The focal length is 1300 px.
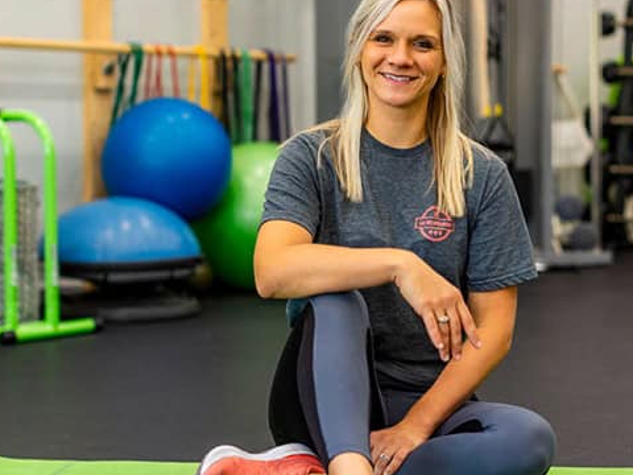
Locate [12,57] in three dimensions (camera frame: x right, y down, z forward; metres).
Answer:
(-1.13, -0.67, 4.93)

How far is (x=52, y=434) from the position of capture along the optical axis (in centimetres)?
277

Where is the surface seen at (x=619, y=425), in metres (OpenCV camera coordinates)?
(0.66, 0.41, 2.79)

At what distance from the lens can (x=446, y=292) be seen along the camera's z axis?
1.83 meters

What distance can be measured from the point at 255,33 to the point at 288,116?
494 mm

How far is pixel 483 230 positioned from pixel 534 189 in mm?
4096

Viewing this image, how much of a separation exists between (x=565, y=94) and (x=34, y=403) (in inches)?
173

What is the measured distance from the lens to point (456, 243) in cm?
209

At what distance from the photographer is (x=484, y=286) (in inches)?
82.5

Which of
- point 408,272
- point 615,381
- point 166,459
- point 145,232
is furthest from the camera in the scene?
point 145,232

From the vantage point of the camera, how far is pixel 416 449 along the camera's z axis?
2.02 metres

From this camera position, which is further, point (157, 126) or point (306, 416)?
point (157, 126)

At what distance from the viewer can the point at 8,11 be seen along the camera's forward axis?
16.0 feet

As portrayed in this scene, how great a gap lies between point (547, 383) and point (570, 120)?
13.2 feet

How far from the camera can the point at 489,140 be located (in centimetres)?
580

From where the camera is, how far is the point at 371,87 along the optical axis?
210 centimetres

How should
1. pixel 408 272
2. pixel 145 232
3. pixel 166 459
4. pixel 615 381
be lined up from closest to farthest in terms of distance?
pixel 408 272, pixel 166 459, pixel 615 381, pixel 145 232

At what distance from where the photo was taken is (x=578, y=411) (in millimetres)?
2954

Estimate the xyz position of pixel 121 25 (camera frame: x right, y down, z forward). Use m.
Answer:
(-0.79, -0.86, 5.36)

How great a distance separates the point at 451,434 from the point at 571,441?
0.68 meters

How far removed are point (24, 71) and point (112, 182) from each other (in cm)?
54

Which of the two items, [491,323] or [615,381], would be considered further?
[615,381]

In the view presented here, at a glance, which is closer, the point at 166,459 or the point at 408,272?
the point at 408,272
